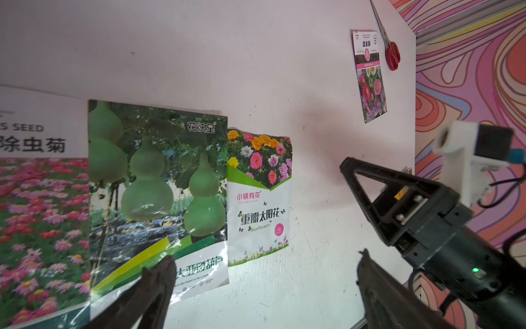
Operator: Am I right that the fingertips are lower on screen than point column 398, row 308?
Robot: no
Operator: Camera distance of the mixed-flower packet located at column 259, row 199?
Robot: roughly 23.3 centimeters
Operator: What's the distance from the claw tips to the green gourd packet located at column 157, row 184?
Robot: roughly 12.6 centimeters
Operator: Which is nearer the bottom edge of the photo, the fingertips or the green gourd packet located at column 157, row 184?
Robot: the fingertips
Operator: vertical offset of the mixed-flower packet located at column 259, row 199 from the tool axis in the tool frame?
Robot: down by 5.7 centimeters
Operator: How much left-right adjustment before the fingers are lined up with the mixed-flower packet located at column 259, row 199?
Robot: left by 0.6 centimeters
